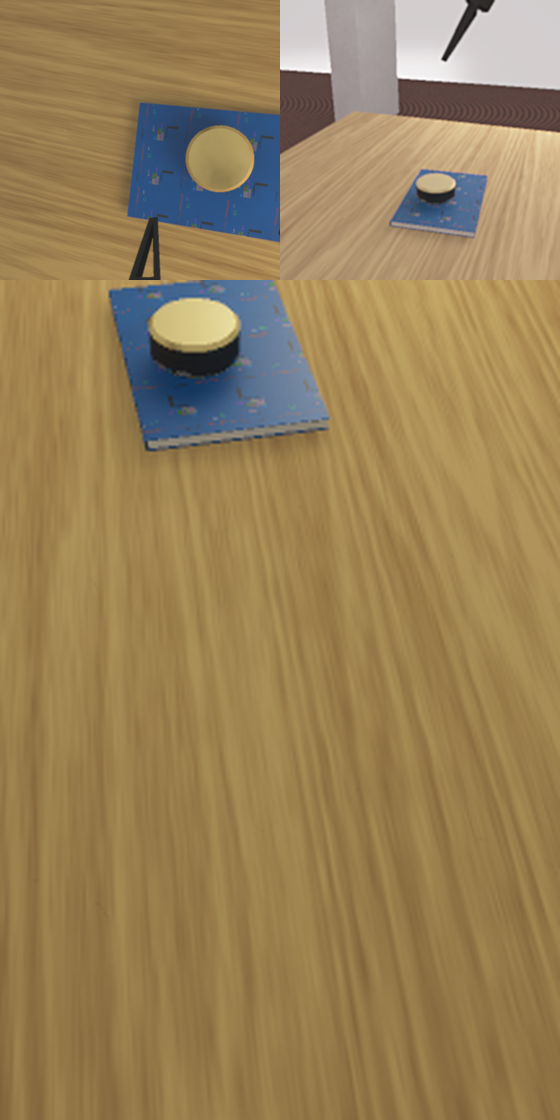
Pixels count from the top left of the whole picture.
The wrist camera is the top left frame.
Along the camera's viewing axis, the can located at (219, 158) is 358 millimeters out.
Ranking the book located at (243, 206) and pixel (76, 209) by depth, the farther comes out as pixel (76, 209).
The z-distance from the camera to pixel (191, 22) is 418 millimeters.
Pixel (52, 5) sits 472 millimeters from the camera.
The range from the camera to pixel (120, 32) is 444 millimeters.
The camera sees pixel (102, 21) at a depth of 451 millimeters.
